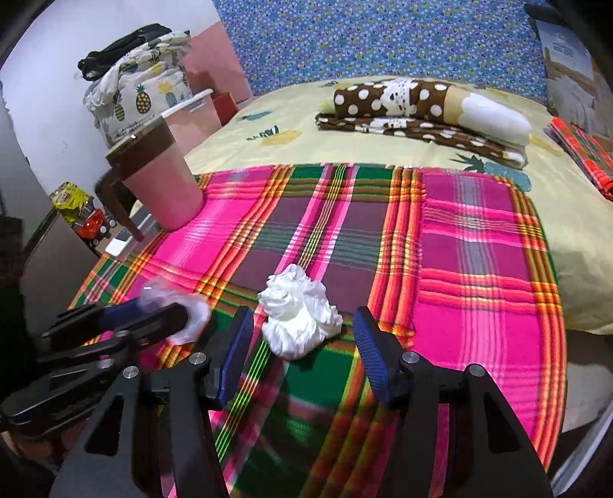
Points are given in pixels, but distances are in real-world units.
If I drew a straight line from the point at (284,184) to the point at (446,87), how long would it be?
0.421 m.
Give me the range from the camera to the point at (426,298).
0.133 m.
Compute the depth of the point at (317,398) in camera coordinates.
0.115 m.
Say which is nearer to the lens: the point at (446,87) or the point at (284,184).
The point at (284,184).
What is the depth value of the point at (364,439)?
0.091 m.
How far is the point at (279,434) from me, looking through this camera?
0.105 m.
